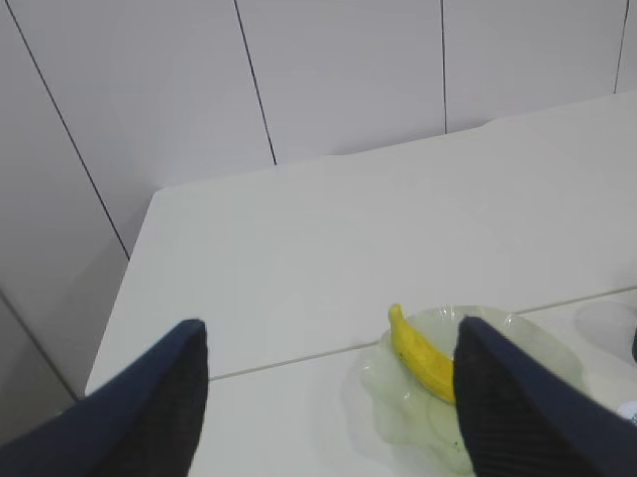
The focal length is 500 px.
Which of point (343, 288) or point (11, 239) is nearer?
point (343, 288)

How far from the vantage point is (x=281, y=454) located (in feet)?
1.772

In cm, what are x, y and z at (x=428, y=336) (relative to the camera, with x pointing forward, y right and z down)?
(58.8, 12.9, 11.5)

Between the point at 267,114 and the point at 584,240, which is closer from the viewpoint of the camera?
the point at 584,240

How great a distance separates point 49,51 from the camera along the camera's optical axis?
96.0 centimetres

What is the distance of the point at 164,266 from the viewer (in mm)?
883

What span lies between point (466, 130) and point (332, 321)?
645mm

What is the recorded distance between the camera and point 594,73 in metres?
1.099

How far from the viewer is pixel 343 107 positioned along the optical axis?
3.557ft

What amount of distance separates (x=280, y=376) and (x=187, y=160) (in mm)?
654

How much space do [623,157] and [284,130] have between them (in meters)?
0.670

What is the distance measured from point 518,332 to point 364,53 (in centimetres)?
68.1

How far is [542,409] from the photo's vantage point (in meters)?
0.079

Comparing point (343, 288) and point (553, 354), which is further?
point (343, 288)

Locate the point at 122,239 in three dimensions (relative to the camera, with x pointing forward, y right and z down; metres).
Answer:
(1.222, -0.478, 0.002)

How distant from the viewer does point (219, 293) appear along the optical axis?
790 millimetres

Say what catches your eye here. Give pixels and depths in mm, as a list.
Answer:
- plate [401,414]: 531 mm

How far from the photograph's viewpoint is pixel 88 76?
0.993 m
